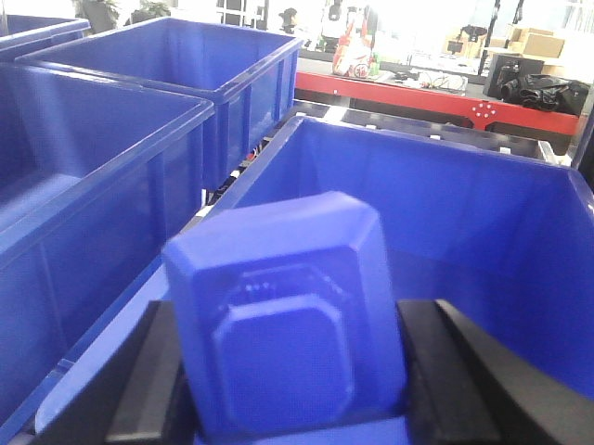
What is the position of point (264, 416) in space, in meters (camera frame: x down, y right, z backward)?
(0.039, -0.006, -0.086)

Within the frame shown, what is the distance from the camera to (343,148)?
61.0 centimetres

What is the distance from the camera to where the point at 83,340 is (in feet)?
1.533

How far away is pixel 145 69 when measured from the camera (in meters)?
1.031

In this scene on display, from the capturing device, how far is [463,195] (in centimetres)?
59.4

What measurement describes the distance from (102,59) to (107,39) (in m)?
0.042

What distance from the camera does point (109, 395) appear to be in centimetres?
7.9

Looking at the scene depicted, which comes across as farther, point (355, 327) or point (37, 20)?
point (37, 20)

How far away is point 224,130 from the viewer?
700 millimetres

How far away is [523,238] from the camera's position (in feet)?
1.947

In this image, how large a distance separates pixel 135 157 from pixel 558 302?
0.454 meters

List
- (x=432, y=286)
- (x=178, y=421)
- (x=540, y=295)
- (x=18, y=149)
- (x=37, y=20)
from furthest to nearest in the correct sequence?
(x=37, y=20), (x=18, y=149), (x=432, y=286), (x=540, y=295), (x=178, y=421)

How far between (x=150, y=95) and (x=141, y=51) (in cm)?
42.7

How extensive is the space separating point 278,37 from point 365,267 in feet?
3.472

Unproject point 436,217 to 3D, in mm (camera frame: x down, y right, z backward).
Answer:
(13, 182, -616)

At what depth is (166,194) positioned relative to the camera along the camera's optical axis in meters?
0.561

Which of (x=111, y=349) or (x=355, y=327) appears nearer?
(x=355, y=327)

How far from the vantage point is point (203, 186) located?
27.00 inches

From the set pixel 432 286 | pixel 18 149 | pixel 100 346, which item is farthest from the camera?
pixel 18 149

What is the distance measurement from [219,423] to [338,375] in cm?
2.4

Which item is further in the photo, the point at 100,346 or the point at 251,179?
the point at 251,179

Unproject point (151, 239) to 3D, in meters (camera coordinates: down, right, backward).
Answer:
(0.039, -0.175, -0.556)

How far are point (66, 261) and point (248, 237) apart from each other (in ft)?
1.259
